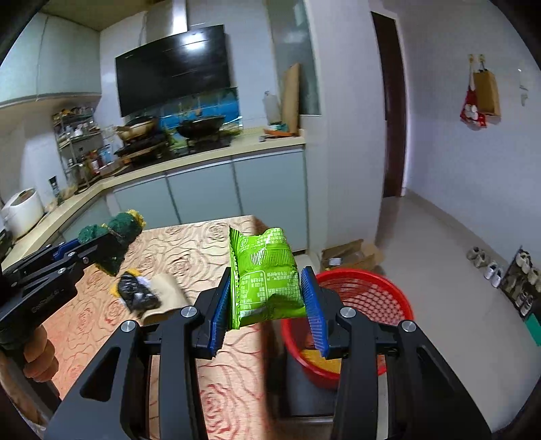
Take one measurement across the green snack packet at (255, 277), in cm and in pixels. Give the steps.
True size ≈ 3.5 cm
Edge pixels: (231, 278), (298, 277)
Size in the image = sqrt((298 - 231)^2 + (278 - 277)^2) = 67 px
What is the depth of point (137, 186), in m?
0.965
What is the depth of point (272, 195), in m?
1.135
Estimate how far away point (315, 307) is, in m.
0.087
